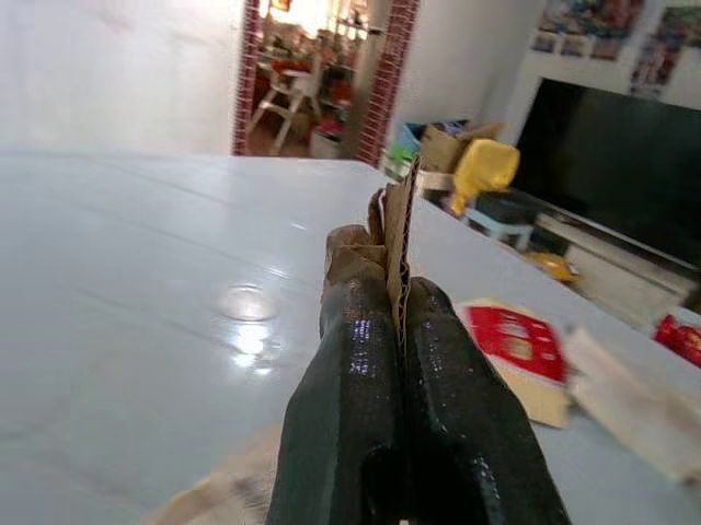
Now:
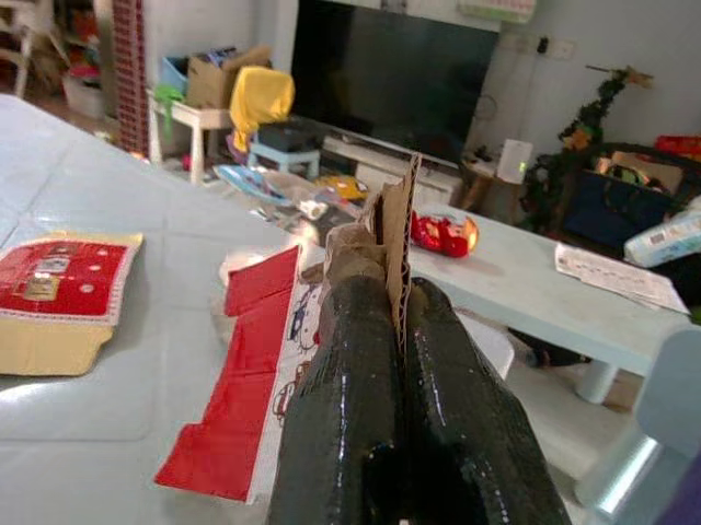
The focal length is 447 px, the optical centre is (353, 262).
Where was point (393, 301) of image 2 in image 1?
on the gripper
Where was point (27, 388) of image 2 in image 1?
hidden
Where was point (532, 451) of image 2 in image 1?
on the gripper
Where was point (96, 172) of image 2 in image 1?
[449, 238]
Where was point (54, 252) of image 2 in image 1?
[503, 317]
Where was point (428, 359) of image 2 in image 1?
on the gripper
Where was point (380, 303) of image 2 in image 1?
on the gripper
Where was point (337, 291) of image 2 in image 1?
on the gripper
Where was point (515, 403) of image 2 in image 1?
on the gripper
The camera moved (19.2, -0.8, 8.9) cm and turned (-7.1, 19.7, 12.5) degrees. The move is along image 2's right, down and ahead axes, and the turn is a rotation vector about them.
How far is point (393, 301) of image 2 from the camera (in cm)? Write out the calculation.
Match in image 1: it moves with the camera, so can't triangulate
Estimated depth ≈ 8.3 cm
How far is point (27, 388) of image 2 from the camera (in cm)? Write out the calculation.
Match in image 1: hidden, so can't triangulate
Estimated depth ≈ 22.4 cm
